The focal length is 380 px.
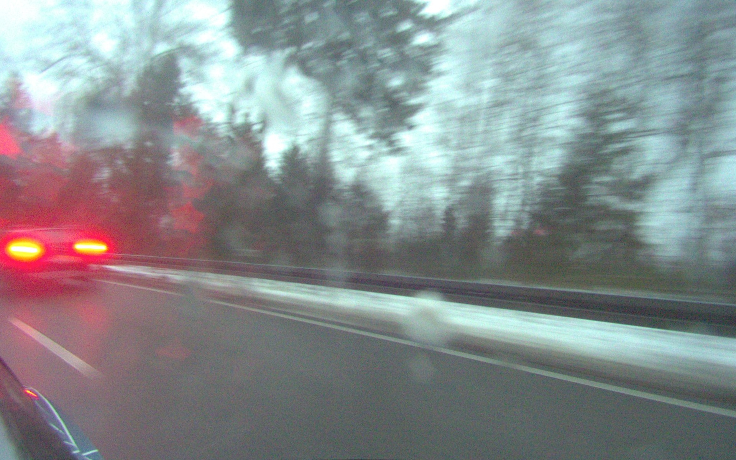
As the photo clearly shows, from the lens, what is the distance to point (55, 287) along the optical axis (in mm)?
7647

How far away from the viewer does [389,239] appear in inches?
445

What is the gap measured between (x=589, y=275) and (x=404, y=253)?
457 centimetres

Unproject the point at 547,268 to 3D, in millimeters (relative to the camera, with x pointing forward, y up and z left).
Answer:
(7871, -804, -3803)

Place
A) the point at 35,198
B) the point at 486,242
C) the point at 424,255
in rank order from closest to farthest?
the point at 486,242 < the point at 424,255 < the point at 35,198

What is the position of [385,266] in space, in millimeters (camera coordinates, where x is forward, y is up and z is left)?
(10385, -1003, -617)

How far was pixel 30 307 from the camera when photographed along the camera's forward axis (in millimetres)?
7666

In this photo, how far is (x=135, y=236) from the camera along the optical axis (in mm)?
21501

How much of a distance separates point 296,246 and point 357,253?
343 centimetres

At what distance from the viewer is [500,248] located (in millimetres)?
8829

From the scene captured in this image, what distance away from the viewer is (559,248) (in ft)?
27.0

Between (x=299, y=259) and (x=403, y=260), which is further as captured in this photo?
(x=299, y=259)

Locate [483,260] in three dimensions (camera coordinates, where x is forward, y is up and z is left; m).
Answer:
(9.13, -0.73, -2.89)

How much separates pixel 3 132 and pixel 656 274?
44447 mm

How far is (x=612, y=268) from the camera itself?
7.68 metres

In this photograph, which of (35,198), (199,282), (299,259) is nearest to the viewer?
(199,282)

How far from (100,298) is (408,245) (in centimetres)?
764

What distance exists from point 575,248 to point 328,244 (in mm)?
7334

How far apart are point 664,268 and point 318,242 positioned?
881 cm

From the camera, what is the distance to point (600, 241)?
563 inches

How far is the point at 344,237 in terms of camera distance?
1163cm

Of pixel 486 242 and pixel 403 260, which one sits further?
pixel 403 260
